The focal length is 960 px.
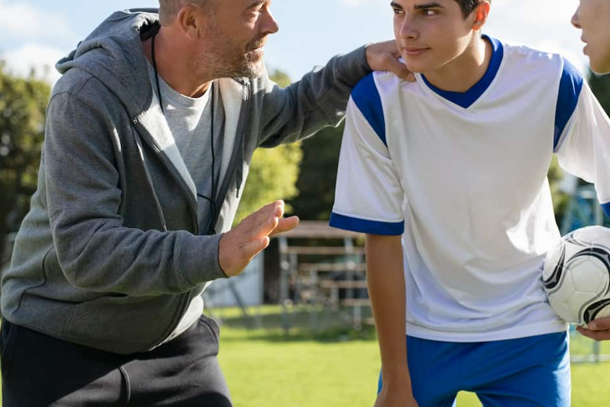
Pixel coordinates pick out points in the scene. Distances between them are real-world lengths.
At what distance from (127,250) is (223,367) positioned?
11244mm

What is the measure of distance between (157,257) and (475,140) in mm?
1279

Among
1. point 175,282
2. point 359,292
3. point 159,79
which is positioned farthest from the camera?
point 359,292

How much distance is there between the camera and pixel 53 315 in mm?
3456

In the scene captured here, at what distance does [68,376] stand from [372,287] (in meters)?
1.13

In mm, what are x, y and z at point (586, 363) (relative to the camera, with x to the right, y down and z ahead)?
(4167, 2365, 14290)

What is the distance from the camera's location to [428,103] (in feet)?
11.6

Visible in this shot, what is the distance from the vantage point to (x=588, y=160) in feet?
11.8

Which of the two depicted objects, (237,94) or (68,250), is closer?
(68,250)

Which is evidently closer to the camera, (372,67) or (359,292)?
(372,67)

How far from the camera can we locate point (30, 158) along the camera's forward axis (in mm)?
34777

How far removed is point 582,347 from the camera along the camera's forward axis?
16.3m

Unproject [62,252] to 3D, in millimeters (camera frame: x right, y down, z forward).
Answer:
(-801, 163, 3172)

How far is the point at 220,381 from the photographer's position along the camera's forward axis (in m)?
3.83

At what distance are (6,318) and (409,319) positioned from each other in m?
1.49

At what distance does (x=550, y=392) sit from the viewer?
3494 millimetres

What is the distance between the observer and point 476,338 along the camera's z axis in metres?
3.55

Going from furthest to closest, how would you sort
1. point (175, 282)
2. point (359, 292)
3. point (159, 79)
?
point (359, 292)
point (159, 79)
point (175, 282)

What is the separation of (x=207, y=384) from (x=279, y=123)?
1.09m

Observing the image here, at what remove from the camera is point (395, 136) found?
3.56 m

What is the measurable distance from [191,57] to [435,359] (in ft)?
4.71

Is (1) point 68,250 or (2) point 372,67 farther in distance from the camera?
(2) point 372,67

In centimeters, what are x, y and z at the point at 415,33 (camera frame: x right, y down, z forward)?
(39, -60, 336)
